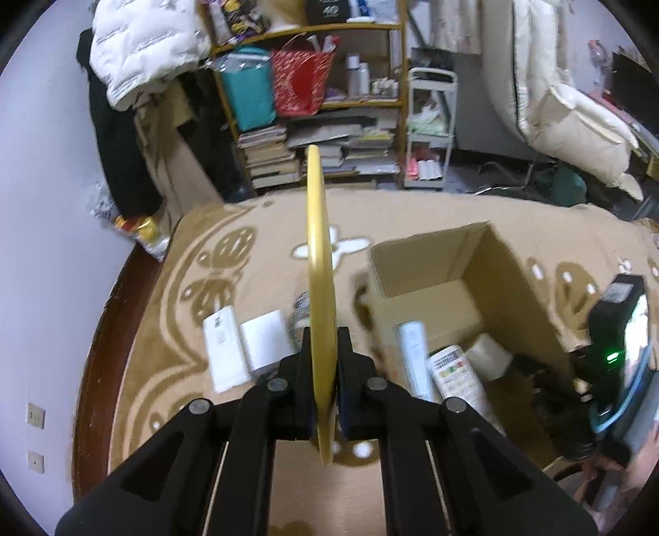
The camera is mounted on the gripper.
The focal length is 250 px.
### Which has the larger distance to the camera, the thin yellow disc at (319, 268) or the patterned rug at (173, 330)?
patterned rug

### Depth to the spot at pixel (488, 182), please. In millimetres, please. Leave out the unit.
1095

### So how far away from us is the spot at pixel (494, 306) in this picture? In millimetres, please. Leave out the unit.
250

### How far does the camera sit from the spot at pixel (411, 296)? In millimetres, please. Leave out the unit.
317

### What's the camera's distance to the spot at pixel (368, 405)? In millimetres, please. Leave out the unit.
70

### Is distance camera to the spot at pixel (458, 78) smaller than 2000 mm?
yes

